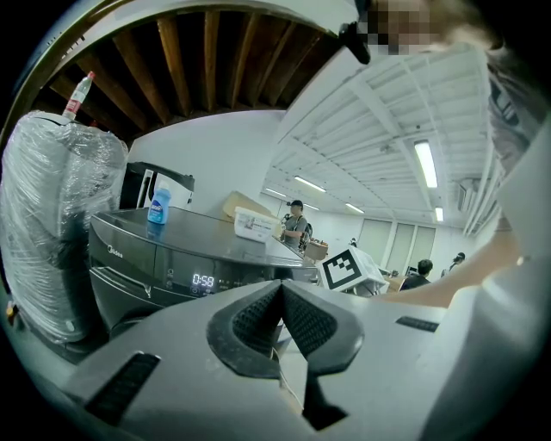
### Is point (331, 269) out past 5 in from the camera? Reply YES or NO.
YES

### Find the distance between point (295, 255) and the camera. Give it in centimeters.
41.7 cm

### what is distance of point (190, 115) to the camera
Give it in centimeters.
109.2 cm

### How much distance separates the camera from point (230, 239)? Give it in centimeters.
38.5 cm

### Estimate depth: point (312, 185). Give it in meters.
3.719 m

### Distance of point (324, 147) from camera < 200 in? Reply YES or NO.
YES

